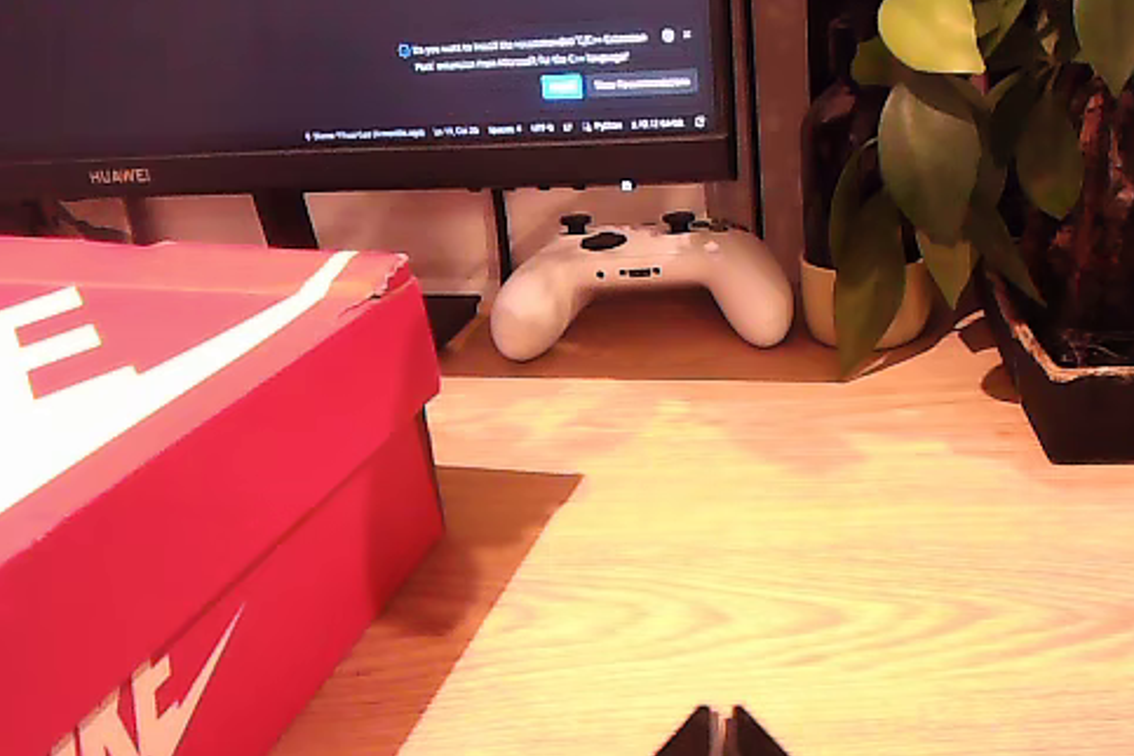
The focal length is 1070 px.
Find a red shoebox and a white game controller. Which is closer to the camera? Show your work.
Red shoebox: at (186, 470), depth ≈ 26.7 cm
White game controller: at (686, 250), depth ≈ 54.9 cm
Compare the depths: 26.7 < 54.9
Closer to the camera: red shoebox
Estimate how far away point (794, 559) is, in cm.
38.8
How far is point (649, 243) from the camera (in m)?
0.553
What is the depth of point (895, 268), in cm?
48.8
